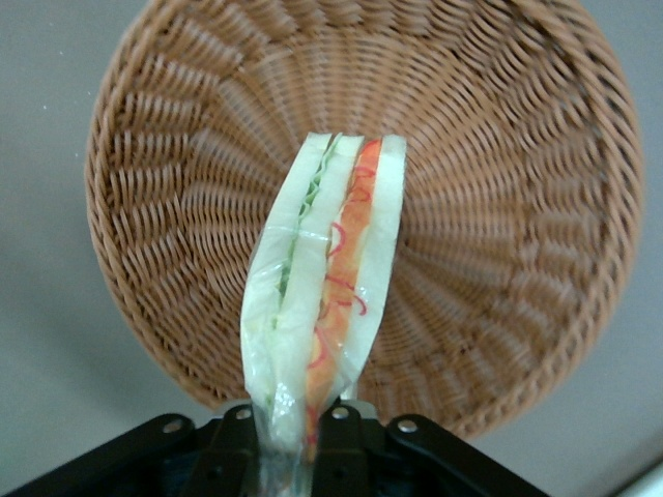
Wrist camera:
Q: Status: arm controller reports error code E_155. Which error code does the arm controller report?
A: The arm controller reports error code E_155.
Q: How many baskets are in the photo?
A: One basket
Q: From the camera, how far is the wicker bowl @ (497, 227)? Answer in a sentence.
A: The wicker bowl @ (497, 227) has a depth from the camera of 24.0 centimeters.
Q: Tell me how far into the scene the spot at pixel (497, 286) sits, measured from the camera. Answer in a sentence.
A: The camera depth at the spot at pixel (497, 286) is 25.0 centimeters.
Q: Along the viewing direction, how far away is the spot at pixel (451, 318)? Answer in a sentence.
A: The spot at pixel (451, 318) is at a depth of 26.0 centimeters.
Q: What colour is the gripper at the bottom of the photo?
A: The gripper is black.
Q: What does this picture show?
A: A black gripper holds a wrapped sandwich over a round woven basket on a plain grey surface.
